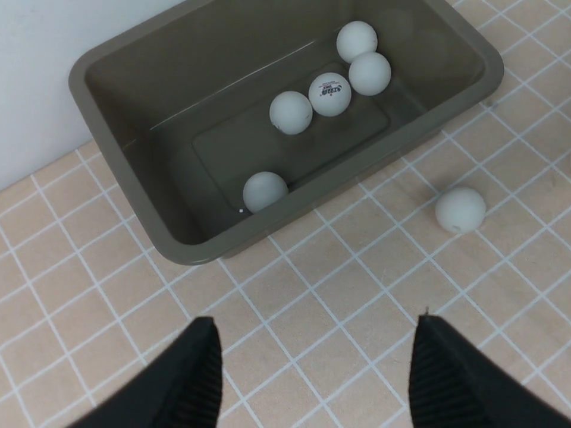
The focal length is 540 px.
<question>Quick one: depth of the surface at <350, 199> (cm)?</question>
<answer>48.2 centimeters.</answer>
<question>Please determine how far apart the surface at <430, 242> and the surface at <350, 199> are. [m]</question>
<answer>0.081 meters.</answer>
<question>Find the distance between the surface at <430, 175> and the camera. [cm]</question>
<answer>48.3 centimeters.</answer>
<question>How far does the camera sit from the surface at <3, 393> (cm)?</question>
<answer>44.0 centimeters.</answer>
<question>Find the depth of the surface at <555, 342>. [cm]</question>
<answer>40.8 centimeters.</answer>
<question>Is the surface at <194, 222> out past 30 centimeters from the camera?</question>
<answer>Yes.</answer>
